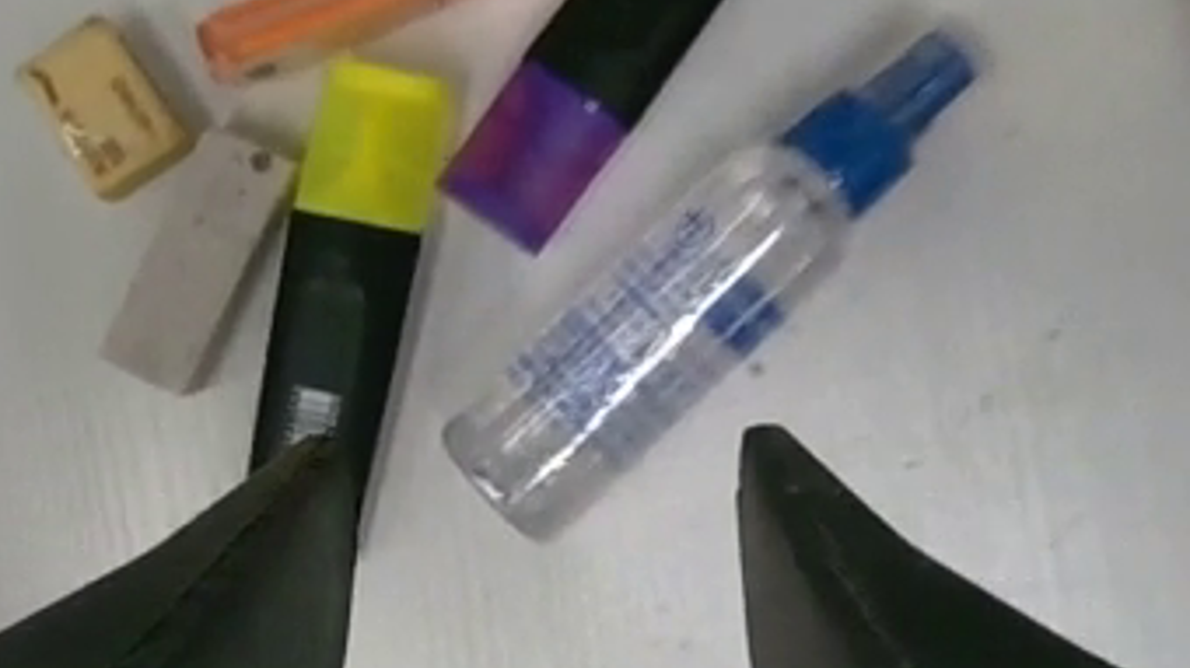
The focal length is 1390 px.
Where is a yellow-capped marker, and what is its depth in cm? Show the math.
Location: (383, 131)
Endpoints: (281, 268), (407, 297)
Apparent span = sqrt((407 - 281)^2 + (297 - 268)^2) = 129 px
Real span: about 2.6 cm
Distance = focal length * real span / apparent span = 1390 * 2.6 / 129 = 28.0 cm
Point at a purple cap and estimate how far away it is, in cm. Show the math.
Location: (544, 141)
Endpoints: (487, 219), (579, 92)
Apparent span = sqrt((579 - 487)^2 + (219 - 92)^2) = 157 px
Real span: about 3.2 cm
Distance = focal length * real span / apparent span = 1390 * 3.2 / 157 = 28.3 cm
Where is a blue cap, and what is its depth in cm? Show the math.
Location: (855, 134)
Endpoints: (827, 171), (955, 43)
Apparent span = sqrt((955 - 827)^2 + (171 - 43)^2) = 181 px
Real span: about 3.7 cm
Distance = focal length * real span / apparent span = 1390 * 3.7 / 181 = 28.4 cm
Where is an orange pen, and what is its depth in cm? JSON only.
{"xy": [281, 29], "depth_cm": 27.4}
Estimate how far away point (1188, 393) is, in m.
0.289
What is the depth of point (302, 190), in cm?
28.3
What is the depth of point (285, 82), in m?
0.295
